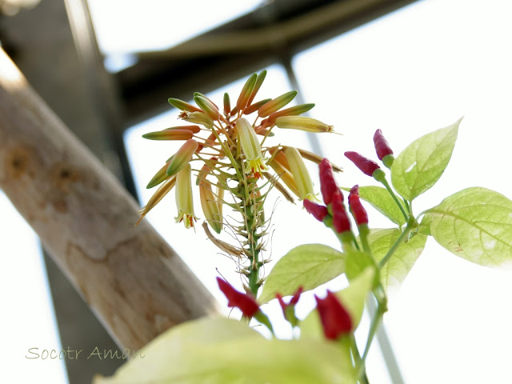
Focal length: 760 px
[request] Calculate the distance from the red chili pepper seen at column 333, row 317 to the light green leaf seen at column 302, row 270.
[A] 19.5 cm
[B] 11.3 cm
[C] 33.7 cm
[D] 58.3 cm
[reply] [B]
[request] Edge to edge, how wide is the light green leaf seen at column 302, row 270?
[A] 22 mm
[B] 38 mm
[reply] [A]
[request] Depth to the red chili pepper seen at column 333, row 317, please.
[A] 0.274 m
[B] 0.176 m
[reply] [A]
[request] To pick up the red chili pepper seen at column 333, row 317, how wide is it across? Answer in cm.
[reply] 1.0 cm.
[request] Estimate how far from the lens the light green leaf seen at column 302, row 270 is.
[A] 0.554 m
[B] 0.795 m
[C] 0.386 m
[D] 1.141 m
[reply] [C]
